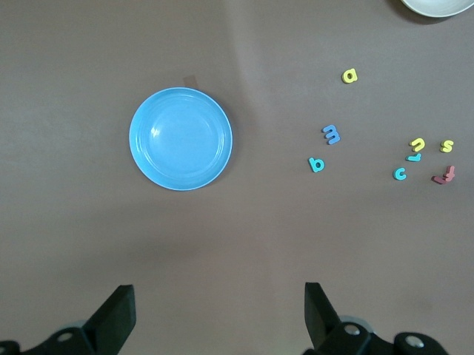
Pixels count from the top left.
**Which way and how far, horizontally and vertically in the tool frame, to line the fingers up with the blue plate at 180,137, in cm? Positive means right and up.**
(-11, 11)

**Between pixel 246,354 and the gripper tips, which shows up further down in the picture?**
pixel 246,354

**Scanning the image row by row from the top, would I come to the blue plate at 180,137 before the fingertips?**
yes

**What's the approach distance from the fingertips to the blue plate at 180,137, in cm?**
42

